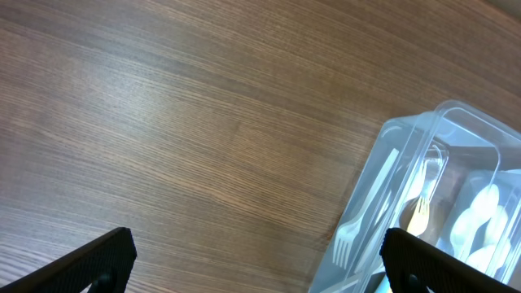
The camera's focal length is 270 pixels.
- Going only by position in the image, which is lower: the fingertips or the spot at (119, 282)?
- The spot at (119, 282) is lower in the image.
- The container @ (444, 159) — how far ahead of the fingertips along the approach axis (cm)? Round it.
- The container @ (444, 159) is 25 centimeters ahead.
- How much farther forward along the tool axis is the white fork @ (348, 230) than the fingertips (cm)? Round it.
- I'd say 19 centimeters.
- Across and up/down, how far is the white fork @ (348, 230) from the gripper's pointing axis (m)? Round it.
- The gripper should go 0.11 meters right and 0.18 meters down.
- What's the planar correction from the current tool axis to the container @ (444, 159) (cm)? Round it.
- To line the gripper up with the container @ (444, 159) in its own frame, it should move 25 centimeters right and 10 centimeters down.
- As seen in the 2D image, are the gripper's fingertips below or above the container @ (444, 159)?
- In the 2D image, the gripper's fingertips are below the container @ (444, 159).
